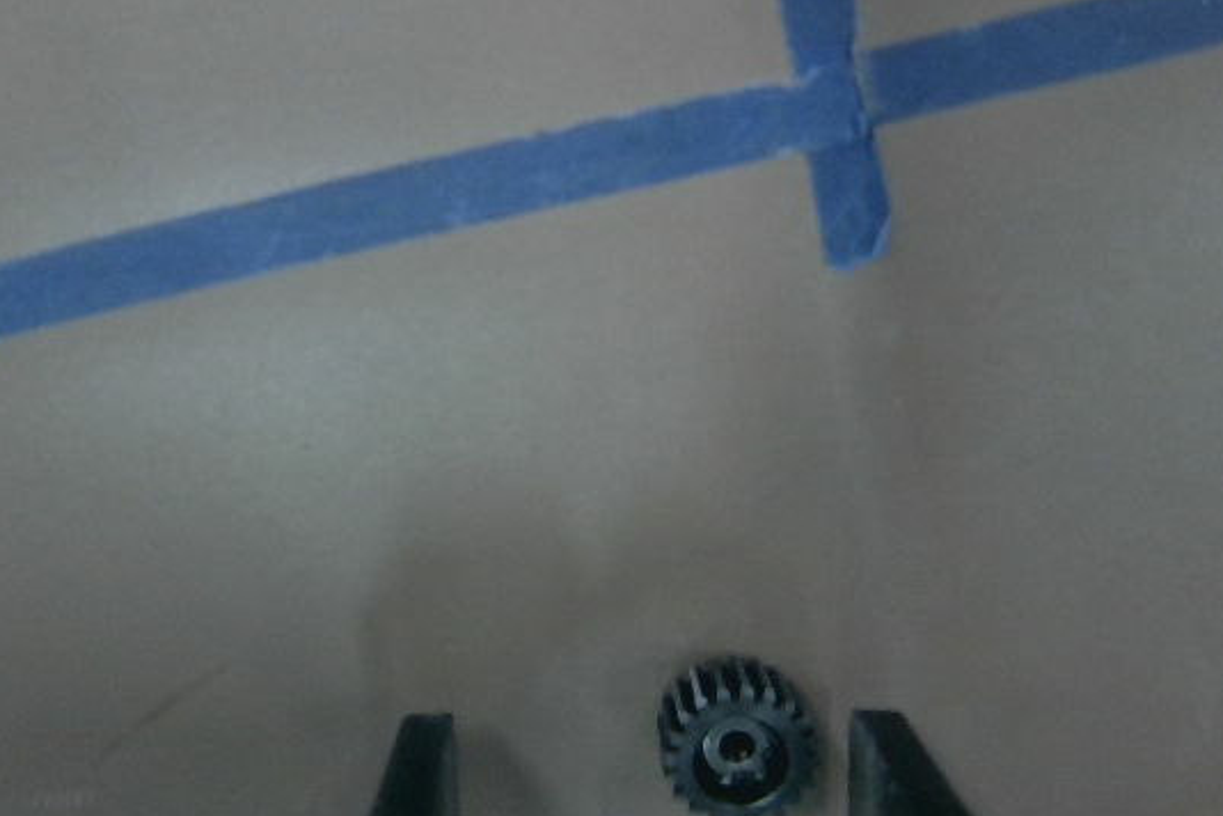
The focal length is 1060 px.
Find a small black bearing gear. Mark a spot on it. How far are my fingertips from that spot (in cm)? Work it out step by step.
Where the fingertips would meet: at (649, 766), depth ≈ 16.0 cm
Small black bearing gear: at (736, 730), depth ≈ 15.2 cm
Forward = object depth − fingertip depth = 15.2 − 16.0 = -0.8 cm
Right of the fingertips ≈ 1.2 cm
Down from the fingertips ≈ -0.8 cm
Distance = √(forward² + right² + down²) = √((-0.8)² + 1.2² + (-0.8)²) = 1.6 cm
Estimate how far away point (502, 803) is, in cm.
15.9
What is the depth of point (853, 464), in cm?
15.1
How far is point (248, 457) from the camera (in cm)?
15.1
